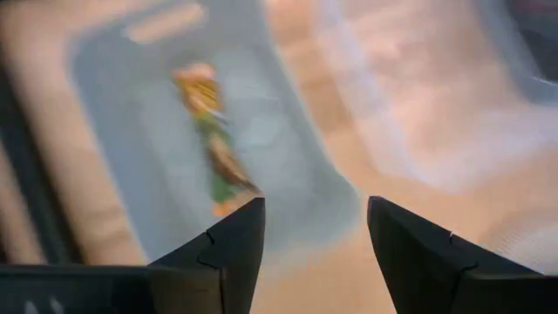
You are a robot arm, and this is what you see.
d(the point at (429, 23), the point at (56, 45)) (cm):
36.1
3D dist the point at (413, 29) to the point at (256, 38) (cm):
16.1
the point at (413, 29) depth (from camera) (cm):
28.6
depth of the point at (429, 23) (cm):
28.8
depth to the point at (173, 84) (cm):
25.7
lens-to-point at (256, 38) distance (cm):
27.1
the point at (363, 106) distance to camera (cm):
27.4
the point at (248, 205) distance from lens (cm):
9.8
